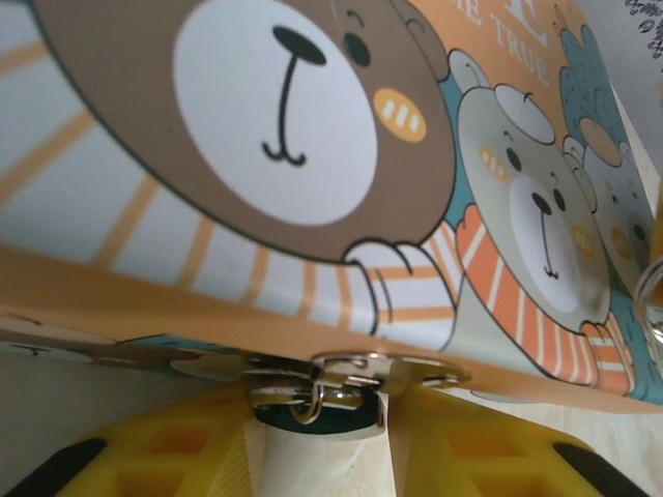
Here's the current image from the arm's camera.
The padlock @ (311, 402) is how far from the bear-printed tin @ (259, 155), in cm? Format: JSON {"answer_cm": 5.1}
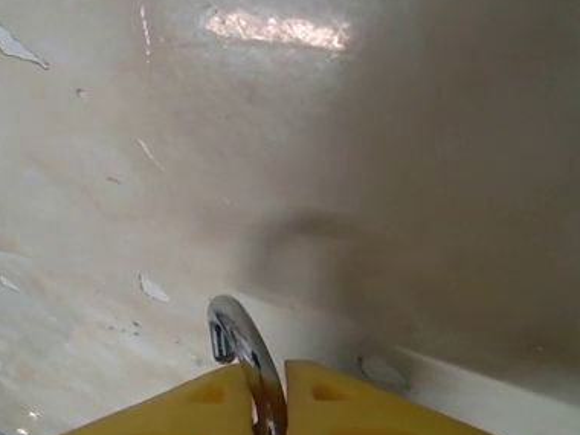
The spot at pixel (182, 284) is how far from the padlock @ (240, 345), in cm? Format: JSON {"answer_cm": 2.7}
